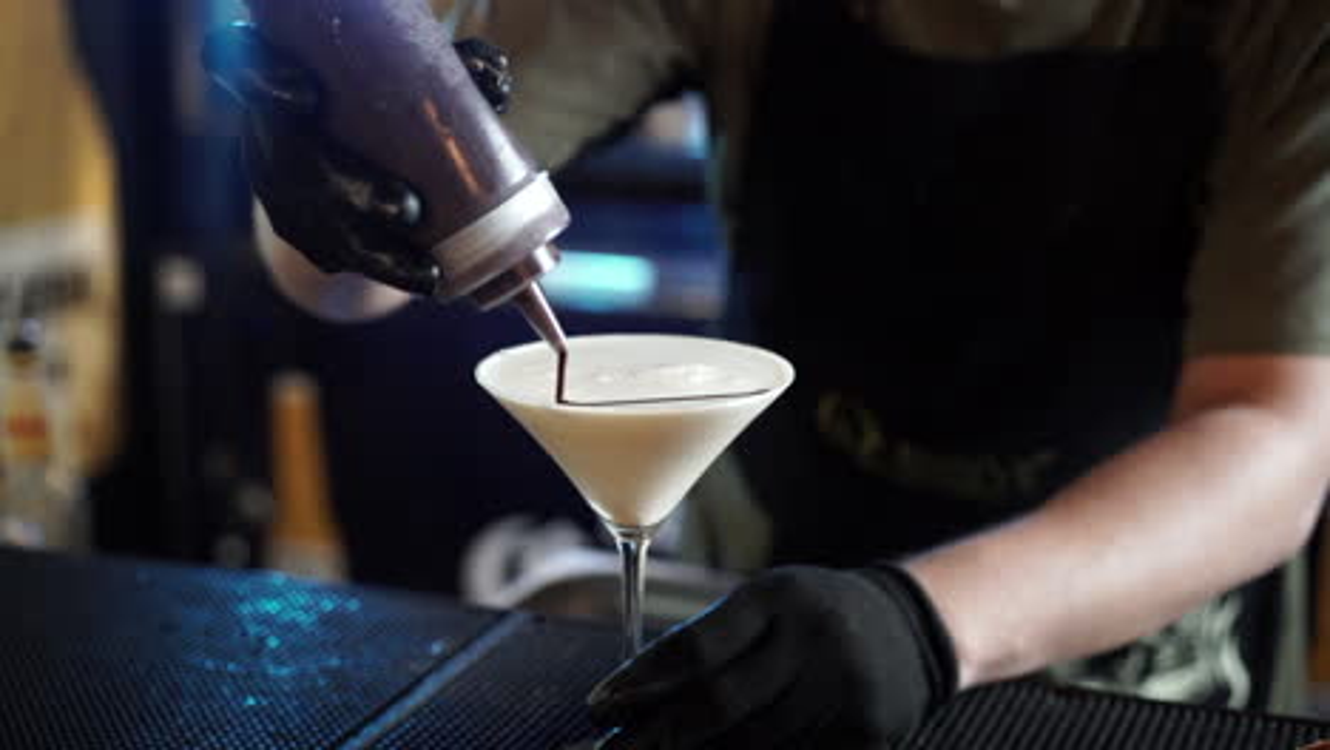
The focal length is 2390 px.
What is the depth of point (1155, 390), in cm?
109.5
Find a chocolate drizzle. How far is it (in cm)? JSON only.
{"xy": [632, 401], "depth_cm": 78.6}
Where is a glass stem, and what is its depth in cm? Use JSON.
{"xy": [632, 586], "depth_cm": 83.4}
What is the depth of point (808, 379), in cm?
114.4
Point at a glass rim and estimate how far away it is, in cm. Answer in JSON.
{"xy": [646, 407], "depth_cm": 77.7}
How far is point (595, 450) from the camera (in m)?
0.792
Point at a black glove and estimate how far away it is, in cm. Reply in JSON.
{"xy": [325, 169], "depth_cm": 76.5}
